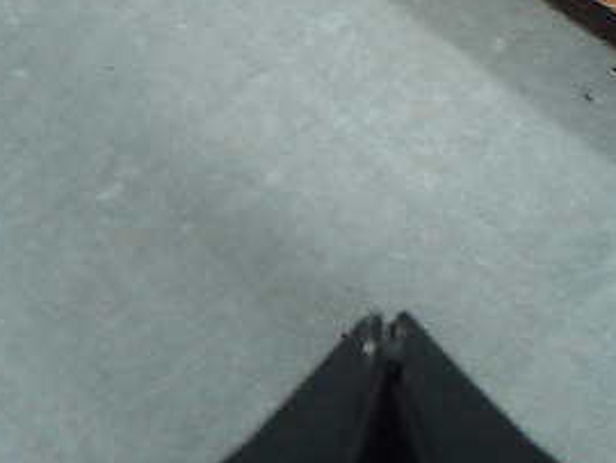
Which is at a greater distance from the camera, the spot at (x=313, y=402) or the spot at (x=112, y=7)?
Answer:
the spot at (x=112, y=7)
Which is at a greater distance from the camera, the spot at (x=119, y=90) or the spot at (x=605, y=133)?
Answer:
the spot at (x=119, y=90)
In this picture, how far from the camera is the grey table at (x=96, y=163) in inches? A rough figure will do. Spell it out.
Answer:
twenty-five inches
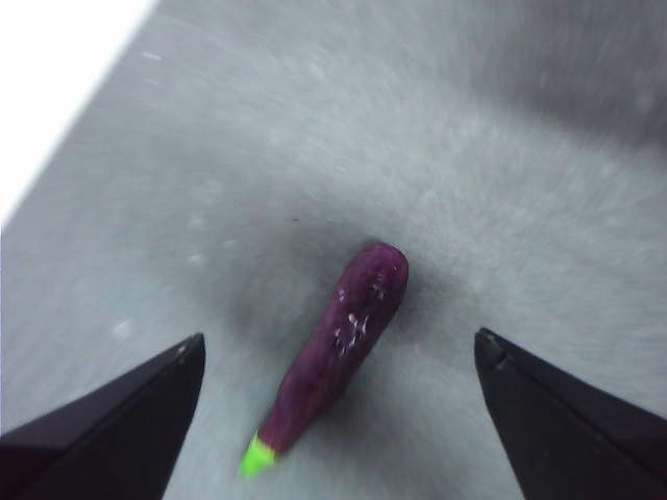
Which is at a greater distance from the camera, the eggplant at (x=344, y=340) or the spot at (x=459, y=122)?
Answer:
the spot at (x=459, y=122)
Which is at a greater distance from the camera, the spot at (x=345, y=343) or the spot at (x=441, y=161)?
Answer:
the spot at (x=441, y=161)
In this picture, how far from the camera is the spot at (x=164, y=80) in inches? A rough figure will do. Spell it out.
Answer:
eighteen inches
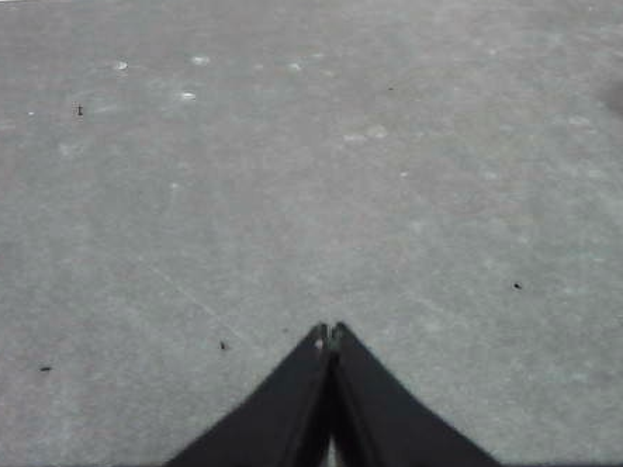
Which is at a greater distance from the camera, the spot at (x=352, y=356) or the spot at (x=442, y=412)?
Answer:
the spot at (x=442, y=412)
Which is at a greater distance from the camera, the spot at (x=35, y=460) or the spot at (x=215, y=124)?
Answer:
the spot at (x=215, y=124)
In this picture, how far from the camera is the spot at (x=442, y=362) in inches? A rough figure will do. Spell it out.
Answer:
eleven inches
